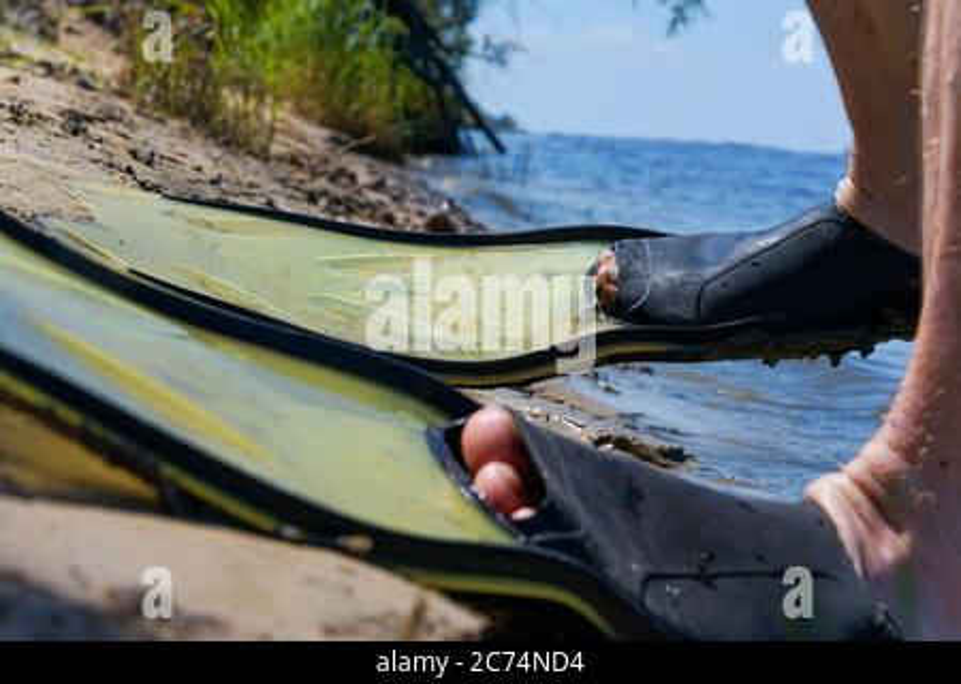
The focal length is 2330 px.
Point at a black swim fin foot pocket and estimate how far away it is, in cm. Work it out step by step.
Pixel: (688, 552)
Edge pixels: (436, 441), (898, 633)
Size in the image = sqrt((898 - 436)^2 + (633 - 441)^2) = 500 px
True size: about 24.0 cm
Distance from the camera = focal length * true size / size in the image = 2330 * 24.0 / 500 = 111.8 cm
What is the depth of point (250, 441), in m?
1.116
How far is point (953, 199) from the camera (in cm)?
115.5
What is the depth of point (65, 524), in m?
1.028
